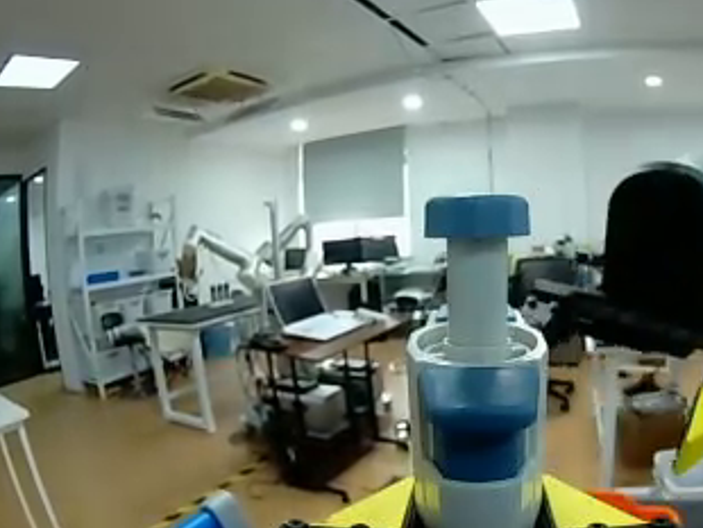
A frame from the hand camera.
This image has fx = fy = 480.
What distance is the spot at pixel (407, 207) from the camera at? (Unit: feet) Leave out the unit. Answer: 19.3
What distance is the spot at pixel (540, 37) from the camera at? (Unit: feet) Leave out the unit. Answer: 10.3
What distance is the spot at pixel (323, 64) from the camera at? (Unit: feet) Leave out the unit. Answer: 12.4
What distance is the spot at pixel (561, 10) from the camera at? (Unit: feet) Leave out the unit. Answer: 8.3
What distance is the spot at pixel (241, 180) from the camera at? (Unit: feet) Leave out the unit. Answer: 19.8
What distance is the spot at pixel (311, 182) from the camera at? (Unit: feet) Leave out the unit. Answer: 21.8
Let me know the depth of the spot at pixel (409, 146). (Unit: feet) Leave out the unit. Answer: 19.1
